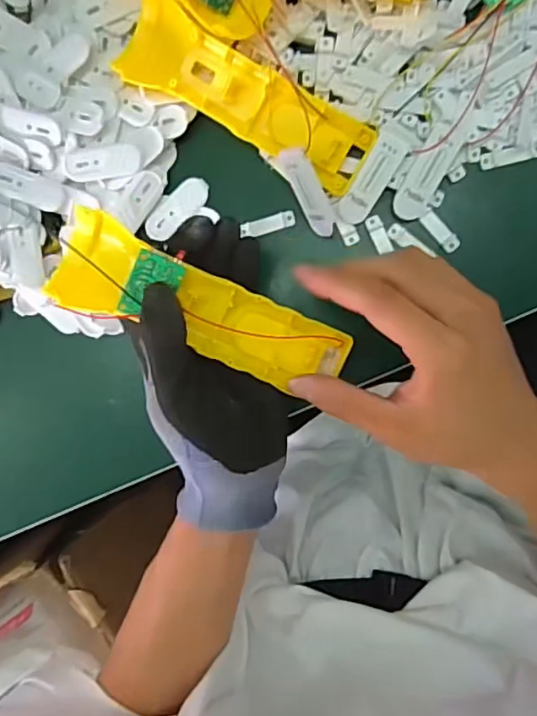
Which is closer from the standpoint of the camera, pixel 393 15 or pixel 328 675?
pixel 393 15

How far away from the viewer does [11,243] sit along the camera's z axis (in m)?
0.356

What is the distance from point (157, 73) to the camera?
35.6cm

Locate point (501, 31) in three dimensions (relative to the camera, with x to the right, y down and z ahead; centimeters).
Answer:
(13.4, -18.7, 32.0)

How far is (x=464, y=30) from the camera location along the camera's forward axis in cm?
32.3

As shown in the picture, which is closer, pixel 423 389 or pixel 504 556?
pixel 423 389

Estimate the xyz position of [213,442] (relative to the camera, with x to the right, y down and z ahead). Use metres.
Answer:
(-0.028, 0.043, 0.281)

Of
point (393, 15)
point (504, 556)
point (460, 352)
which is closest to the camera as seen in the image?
point (460, 352)

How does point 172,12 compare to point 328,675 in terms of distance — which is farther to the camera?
point 328,675

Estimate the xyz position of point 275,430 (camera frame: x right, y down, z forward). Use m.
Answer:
(0.004, 0.040, 0.312)

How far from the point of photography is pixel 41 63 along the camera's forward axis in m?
0.336

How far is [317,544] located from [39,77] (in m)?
0.382

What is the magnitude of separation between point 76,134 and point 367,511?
339 millimetres

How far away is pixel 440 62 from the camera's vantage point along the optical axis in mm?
329

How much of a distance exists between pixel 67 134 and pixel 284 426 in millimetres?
222

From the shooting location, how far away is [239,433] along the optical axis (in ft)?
0.959

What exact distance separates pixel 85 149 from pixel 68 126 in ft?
0.053

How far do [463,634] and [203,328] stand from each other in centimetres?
26.1

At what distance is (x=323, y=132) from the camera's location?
33.6 centimetres

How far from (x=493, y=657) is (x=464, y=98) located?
341 mm

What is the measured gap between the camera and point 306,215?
1.164ft

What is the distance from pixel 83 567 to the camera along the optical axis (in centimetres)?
64.5

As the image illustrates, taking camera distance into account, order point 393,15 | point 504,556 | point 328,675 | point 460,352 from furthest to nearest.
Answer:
1. point 504,556
2. point 328,675
3. point 393,15
4. point 460,352
